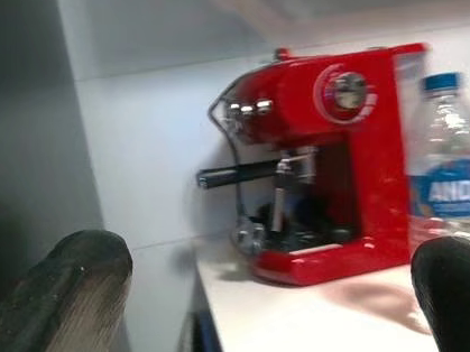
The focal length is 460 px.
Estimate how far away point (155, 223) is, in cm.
74.0
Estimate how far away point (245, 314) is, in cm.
50.5
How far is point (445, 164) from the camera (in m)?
0.345
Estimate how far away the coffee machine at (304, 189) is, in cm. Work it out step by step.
True size ≈ 26.9 cm
Opposite edges: (297, 283), (316, 57)
Apparent size = √((316 − 297)² + (283 − 57)²) = 227 px
Distance = focal length × true size / apparent size = 460 × 26.9 / 227 = 54.5 cm
